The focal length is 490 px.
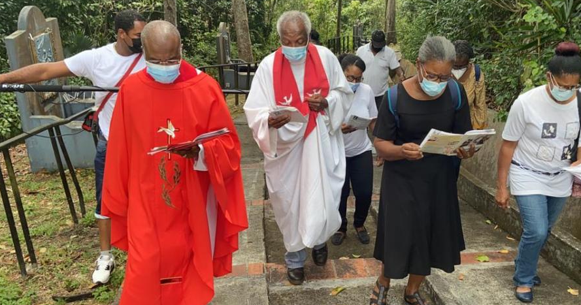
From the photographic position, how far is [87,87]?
3707mm

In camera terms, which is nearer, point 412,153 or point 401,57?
point 412,153

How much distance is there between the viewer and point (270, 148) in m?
3.54

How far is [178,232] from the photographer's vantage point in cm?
268

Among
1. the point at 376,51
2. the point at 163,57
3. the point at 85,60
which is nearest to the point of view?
the point at 163,57

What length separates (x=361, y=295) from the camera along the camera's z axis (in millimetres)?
3608

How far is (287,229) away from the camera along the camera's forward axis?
372 centimetres

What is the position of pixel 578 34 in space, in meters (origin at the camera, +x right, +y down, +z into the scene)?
(2.65, -1.09, 4.38)

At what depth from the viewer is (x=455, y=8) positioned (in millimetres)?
7123

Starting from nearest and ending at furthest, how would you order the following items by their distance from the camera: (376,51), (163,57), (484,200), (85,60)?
(163,57) < (85,60) < (484,200) < (376,51)

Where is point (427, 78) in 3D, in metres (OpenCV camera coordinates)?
(0.77, -0.42, 2.74)

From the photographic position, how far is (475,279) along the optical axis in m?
3.59

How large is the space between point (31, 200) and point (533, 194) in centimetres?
546

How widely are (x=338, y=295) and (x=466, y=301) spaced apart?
916 millimetres

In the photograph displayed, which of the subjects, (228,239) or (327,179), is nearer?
(228,239)

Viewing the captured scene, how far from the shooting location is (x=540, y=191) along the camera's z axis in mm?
3125

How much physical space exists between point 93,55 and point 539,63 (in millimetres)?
3967

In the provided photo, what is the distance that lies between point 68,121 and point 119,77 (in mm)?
1449

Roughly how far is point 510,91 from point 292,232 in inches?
135

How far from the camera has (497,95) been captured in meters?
5.86

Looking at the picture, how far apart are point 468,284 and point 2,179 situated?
3.50 m

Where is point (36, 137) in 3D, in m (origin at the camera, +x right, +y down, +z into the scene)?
(-3.44, -0.20, 7.02)
